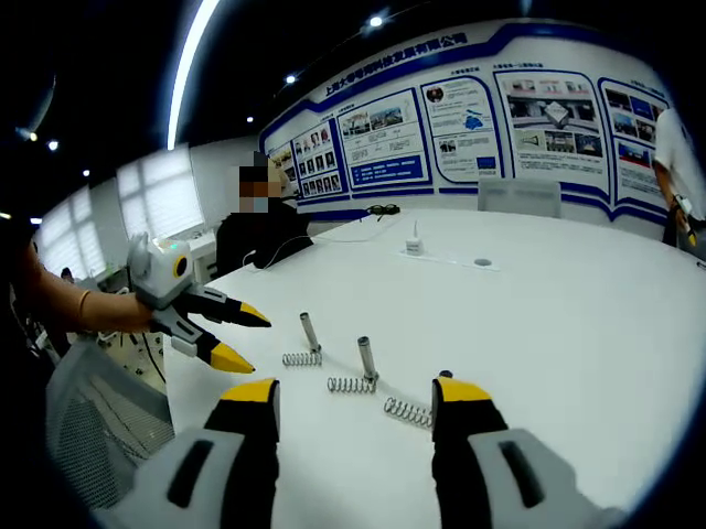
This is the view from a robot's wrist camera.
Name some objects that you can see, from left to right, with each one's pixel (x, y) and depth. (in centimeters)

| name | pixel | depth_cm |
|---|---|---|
| metal spring | [301, 359] | 28.4 |
| metal cylindrical pin | [314, 345] | 29.4 |
| metal spring | [334, 385] | 23.2 |
| metal cylindrical pin | [371, 374] | 23.2 |
| metal spring | [417, 416] | 18.1 |
| grey mesh chair | [526, 196] | 79.5 |

